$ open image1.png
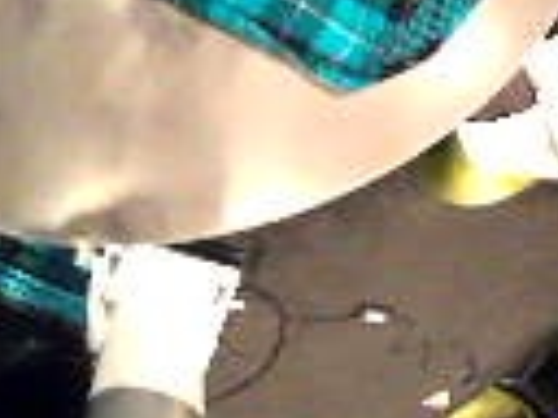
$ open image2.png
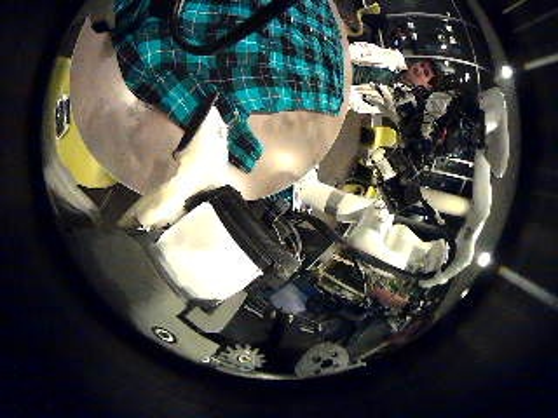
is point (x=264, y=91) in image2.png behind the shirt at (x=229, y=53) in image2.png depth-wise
Yes
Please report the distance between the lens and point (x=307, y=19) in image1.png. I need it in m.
0.19
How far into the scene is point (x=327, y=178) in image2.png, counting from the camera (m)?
2.02
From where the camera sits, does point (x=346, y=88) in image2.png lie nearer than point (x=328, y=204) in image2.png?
No
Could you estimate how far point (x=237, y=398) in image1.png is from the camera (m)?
1.47
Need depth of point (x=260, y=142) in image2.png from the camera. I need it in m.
0.26
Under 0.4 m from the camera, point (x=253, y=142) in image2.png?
Yes
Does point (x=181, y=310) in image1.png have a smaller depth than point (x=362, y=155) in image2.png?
Yes
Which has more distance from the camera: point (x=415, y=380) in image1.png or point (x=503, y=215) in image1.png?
point (x=415, y=380) in image1.png
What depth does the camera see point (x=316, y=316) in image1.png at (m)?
1.31
